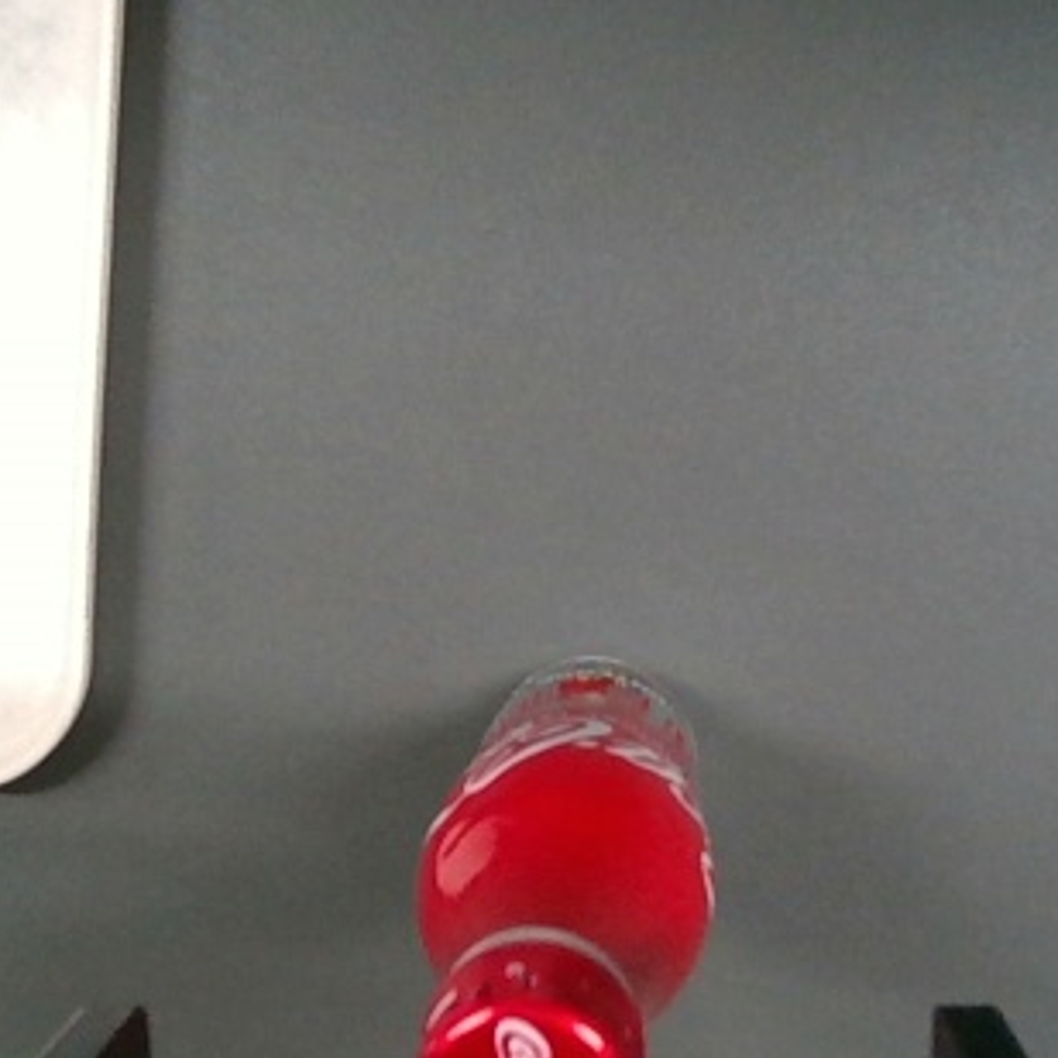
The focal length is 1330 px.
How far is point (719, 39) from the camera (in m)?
0.325
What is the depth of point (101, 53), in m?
0.324
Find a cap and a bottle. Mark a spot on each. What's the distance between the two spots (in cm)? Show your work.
Cap: pixel (530, 1056), depth ≈ 15.5 cm
Bottle: pixel (568, 894), depth ≈ 19.4 cm
Difference across the image ≈ 1.0 cm
Depth difference = 19.4 - 15.5 = 3.9 cm
Distance = √(difference across the image² + depth difference²) = √(1.0² + 3.9²) = 4.0 cm
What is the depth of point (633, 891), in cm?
20.0
